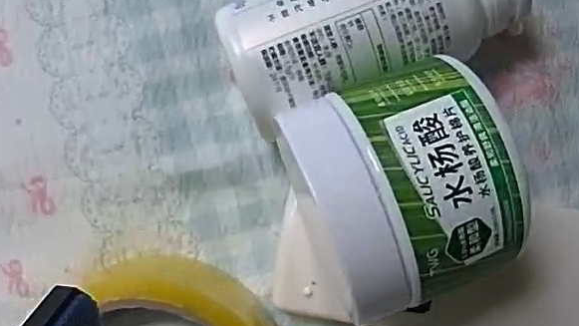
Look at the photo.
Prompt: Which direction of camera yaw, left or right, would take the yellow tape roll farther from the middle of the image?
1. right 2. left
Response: 1

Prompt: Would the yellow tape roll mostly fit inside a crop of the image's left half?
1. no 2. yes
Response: 2

